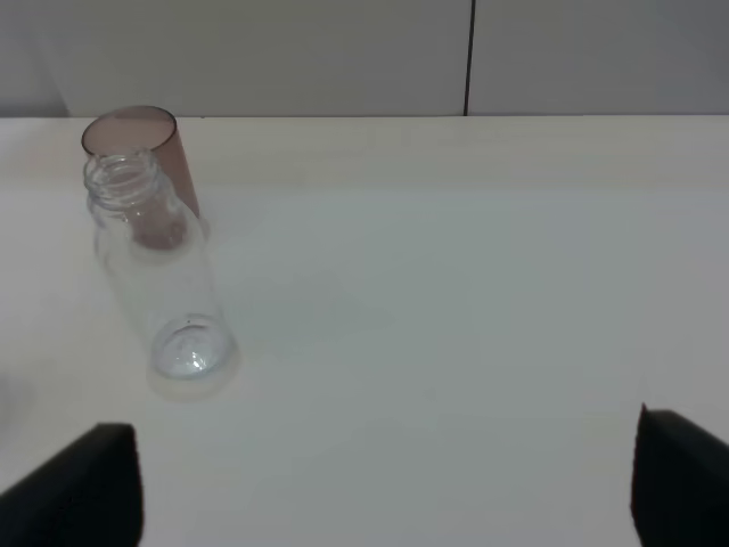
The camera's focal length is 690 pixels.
what's the gap in depth from the bottle located at (161, 267) to the spot at pixel (73, 309)
Answer in cm.
11.2 cm

what's the gap in depth from the spot at pixel (310, 220) to the spot at pixel (15, 141)
Answer in cm.
9.5 cm

what's the gap in depth from the spot at pixel (212, 399) to the spot at pixel (332, 101)
Answer in cm.
22.1 cm

what's the gap in depth from the spot at pixel (570, 285) to the spot at pixel (608, 21)
Answer in cm.
9.3 cm

How far is it from the spot at pixel (608, 21) over to the bottle located at (161, 267) in cm?
43.8 cm

Can you measure the spot at pixel (73, 309) to the spot at pixel (570, 285) in cm?
36.2 cm

